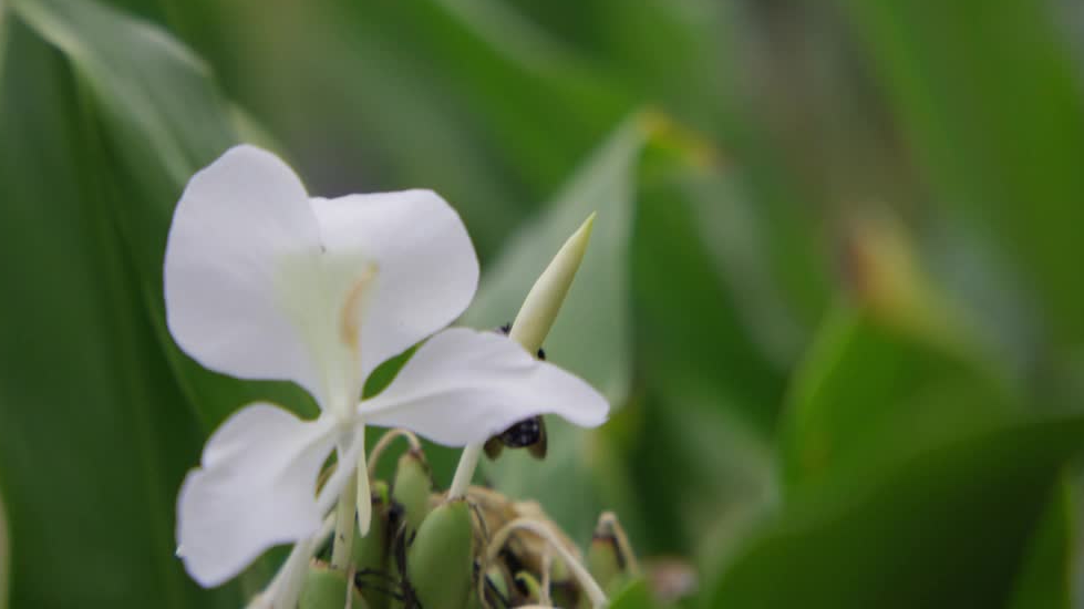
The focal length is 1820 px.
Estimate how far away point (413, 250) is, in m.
0.361
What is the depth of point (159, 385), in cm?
51.3
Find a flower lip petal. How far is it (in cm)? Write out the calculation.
Position in the image: (240, 267)
Endpoints: (235, 148), (244, 378)
Size in pixels = √((244 - 235)² + (378 - 148)²) = 230 px
Physical size ≈ 4.5 cm
Distance = focal length · physical size / size in pixels = 1820 · 4.5 / 230 = 35.6 cm
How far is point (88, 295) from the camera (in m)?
0.509
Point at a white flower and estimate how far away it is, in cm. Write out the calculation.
Position in the image: (330, 342)
Endpoints: (189, 573), (423, 194)
Size in pixels = √((423 - 189)² + (573 - 194)²) = 445 px
Physical size ≈ 8.7 cm
Distance = focal length · physical size / size in pixels = 1820 · 8.7 / 445 = 35.6 cm
